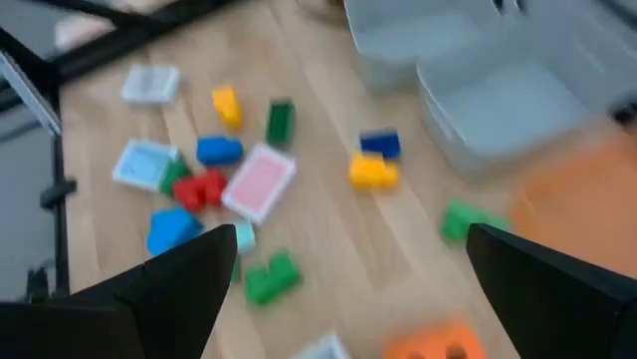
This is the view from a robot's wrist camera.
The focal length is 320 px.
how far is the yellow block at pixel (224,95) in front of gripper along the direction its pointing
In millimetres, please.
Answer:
Approx. 388 mm.
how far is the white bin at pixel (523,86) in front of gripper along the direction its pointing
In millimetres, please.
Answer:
Approx. 338 mm.
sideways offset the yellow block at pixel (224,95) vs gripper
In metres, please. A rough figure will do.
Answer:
It's 0.15 m left.
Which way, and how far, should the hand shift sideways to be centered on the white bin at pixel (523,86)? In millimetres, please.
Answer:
253 mm right, approximately.
